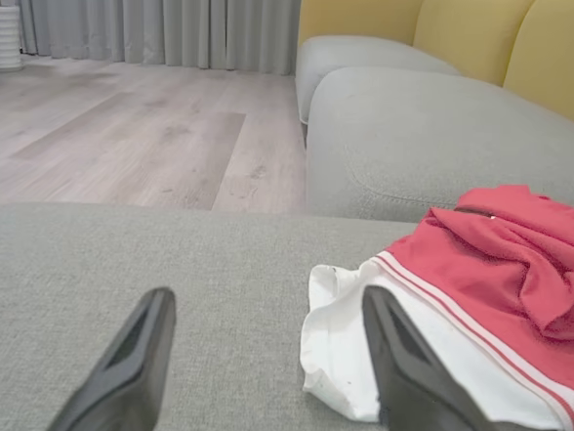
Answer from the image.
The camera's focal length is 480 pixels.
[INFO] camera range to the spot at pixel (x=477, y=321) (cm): 27.0
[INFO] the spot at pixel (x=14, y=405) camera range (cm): 20.2
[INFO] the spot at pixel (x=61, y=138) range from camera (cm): 180.0
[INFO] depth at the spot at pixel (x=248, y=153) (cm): 182.6
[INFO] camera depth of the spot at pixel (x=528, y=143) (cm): 76.7
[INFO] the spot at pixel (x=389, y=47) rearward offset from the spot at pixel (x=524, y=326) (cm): 200.7
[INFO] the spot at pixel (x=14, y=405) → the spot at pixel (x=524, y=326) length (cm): 26.8
